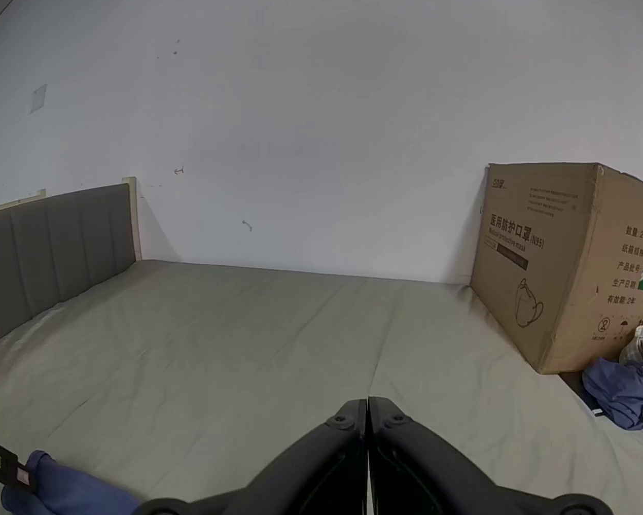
Prompt: depth of the spot at (x=387, y=89)
(Unit: metres) Round it.
Response: 0.95 meters

Prompt: Estimate the camera's range to the spot at (x=455, y=183). (Unit: metres) Round it.
Response: 1.00 meters

Prompt: quick q: the spot at (x=162, y=68) under 2 meters from the cam?
Response: Yep

Prompt: Tell me how far into the scene the spot at (x=602, y=413) sits, measured from the camera. (Unit: metres) Round it.
Response: 0.34 meters

Prompt: Relative to the camera, is the spot at (x=208, y=298) farther off than the spot at (x=189, y=440)?
Response: Yep

Prompt: From the camera, how far is the spot at (x=494, y=75) (metres)? Round it.
Response: 0.86 meters

